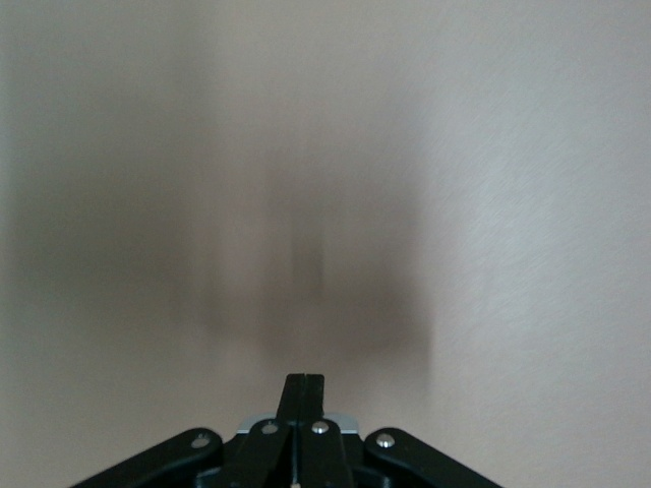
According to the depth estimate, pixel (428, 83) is 6.5 inches from the camera.
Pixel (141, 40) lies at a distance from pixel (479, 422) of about 9.4 inches.
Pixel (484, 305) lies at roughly 6.7 inches from the camera.
